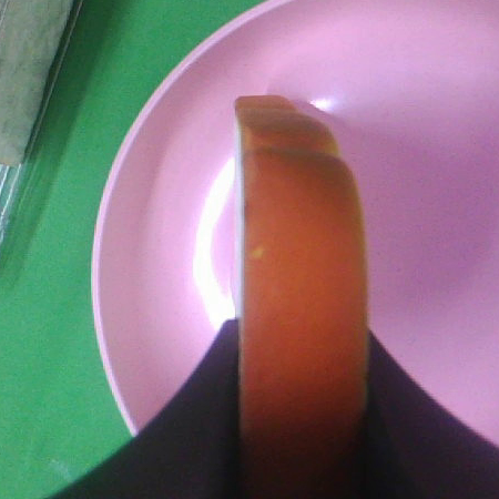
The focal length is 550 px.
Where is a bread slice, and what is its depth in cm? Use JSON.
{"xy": [304, 318], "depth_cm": 7.2}
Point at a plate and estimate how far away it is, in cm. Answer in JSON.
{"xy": [476, 104], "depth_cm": 19.1}
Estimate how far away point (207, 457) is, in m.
0.070
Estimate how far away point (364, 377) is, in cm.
7.7
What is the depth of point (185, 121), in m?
0.210
